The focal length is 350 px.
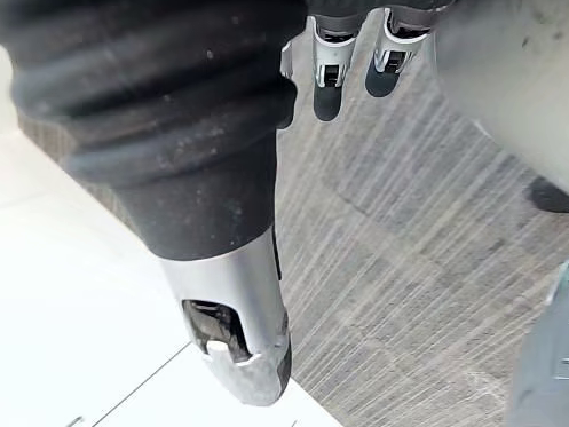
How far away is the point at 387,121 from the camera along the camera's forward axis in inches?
25.27

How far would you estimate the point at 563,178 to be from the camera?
0.110m

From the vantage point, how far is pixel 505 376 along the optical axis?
684mm

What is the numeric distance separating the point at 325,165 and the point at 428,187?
198mm

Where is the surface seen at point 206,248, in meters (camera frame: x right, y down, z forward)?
(-0.015, 0.007, 0.065)

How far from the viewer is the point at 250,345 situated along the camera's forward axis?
0.235 ft

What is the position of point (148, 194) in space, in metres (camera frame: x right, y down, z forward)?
(-0.024, -0.003, 0.059)

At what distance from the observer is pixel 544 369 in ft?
0.813

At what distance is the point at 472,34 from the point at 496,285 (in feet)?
2.097

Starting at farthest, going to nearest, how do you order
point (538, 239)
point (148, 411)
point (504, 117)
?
point (148, 411) → point (538, 239) → point (504, 117)

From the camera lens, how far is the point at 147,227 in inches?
2.52

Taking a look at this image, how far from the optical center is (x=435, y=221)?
0.654 metres

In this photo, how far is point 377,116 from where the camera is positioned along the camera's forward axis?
0.646 m

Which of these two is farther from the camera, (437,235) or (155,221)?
(437,235)

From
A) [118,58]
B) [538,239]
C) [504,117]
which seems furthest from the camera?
[538,239]

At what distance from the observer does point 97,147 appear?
0.176 feet

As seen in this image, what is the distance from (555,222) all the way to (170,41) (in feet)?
2.238

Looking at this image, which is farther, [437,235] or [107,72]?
[437,235]

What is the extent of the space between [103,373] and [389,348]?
758 mm

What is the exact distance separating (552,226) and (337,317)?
448mm

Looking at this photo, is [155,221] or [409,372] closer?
[155,221]

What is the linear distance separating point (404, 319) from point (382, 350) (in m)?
0.103

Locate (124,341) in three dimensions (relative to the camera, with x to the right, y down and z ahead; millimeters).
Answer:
(-486, 389, 1008)
